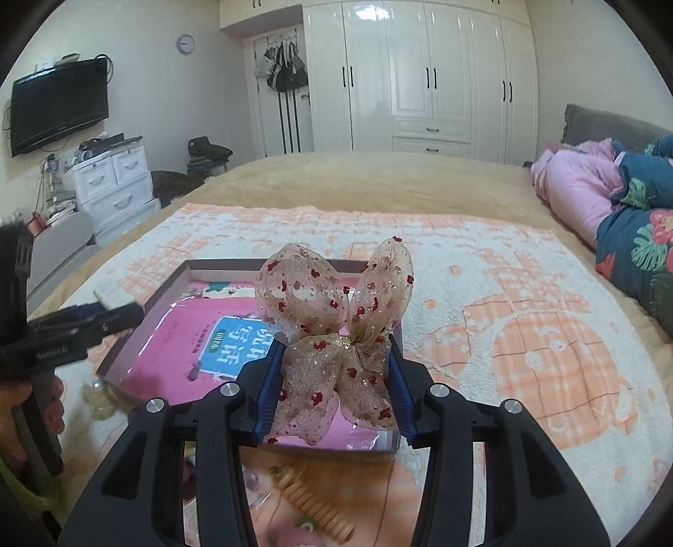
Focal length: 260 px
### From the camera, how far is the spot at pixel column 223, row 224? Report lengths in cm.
55.2 cm

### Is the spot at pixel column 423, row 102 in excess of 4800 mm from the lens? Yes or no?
No

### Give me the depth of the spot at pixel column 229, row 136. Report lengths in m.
2.506 m

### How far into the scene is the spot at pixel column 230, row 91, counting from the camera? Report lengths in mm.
2292 mm

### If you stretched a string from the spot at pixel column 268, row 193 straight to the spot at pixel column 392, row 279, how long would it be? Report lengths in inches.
28.1 in

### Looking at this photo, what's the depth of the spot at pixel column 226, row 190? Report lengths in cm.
83.3 cm

